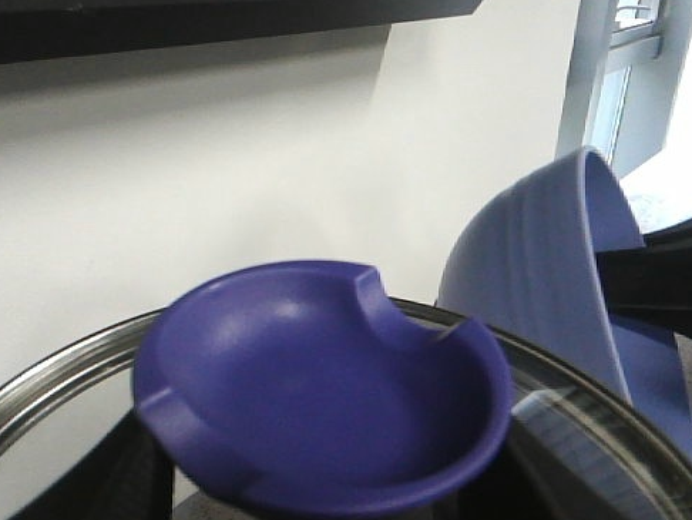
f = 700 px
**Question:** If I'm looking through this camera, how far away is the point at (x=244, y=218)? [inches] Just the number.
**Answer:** 16.9

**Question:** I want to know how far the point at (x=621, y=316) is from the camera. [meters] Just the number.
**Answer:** 0.341

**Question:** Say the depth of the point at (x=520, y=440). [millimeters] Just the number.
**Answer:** 98

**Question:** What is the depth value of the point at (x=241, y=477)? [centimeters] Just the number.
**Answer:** 9.9

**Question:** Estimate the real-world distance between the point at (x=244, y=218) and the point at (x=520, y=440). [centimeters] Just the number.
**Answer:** 34.6

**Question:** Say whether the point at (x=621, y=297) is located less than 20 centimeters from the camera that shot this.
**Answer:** no

